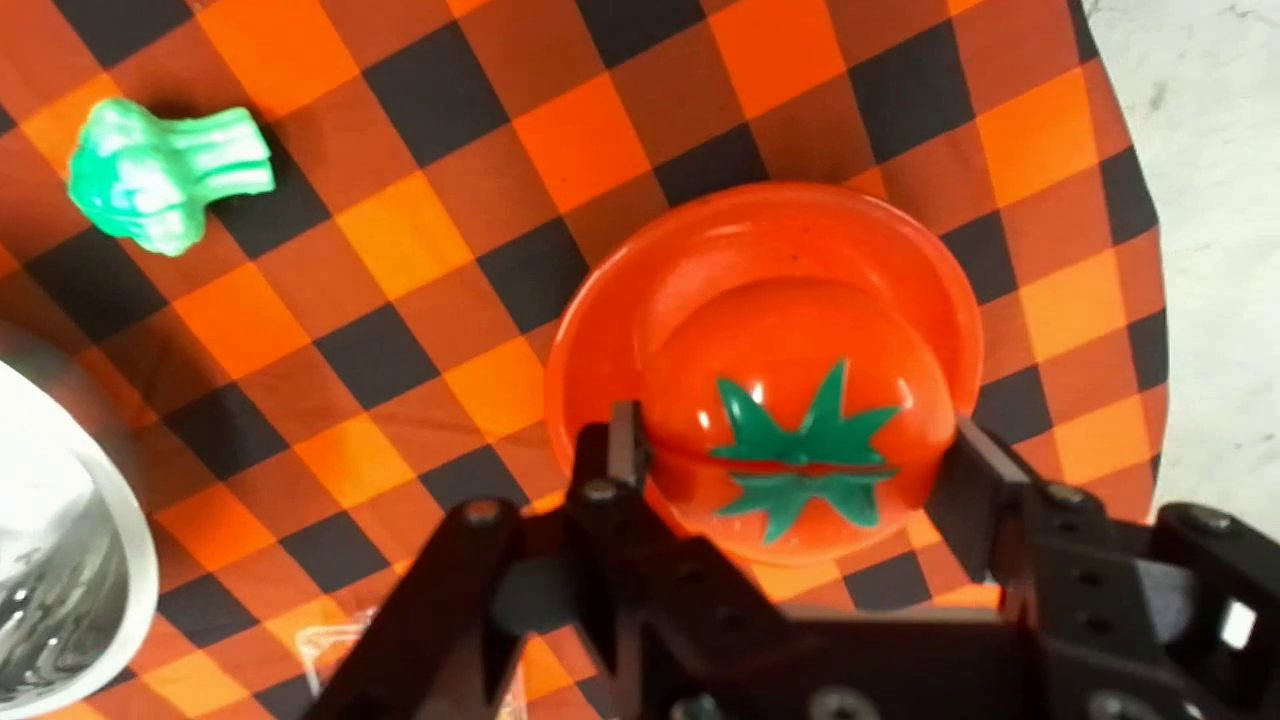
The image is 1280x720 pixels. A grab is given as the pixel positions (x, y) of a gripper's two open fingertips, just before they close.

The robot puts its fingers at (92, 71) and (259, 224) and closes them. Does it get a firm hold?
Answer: Yes

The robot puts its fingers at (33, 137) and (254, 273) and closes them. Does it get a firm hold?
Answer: Yes

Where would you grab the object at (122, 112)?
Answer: [[76, 85], [257, 237]]

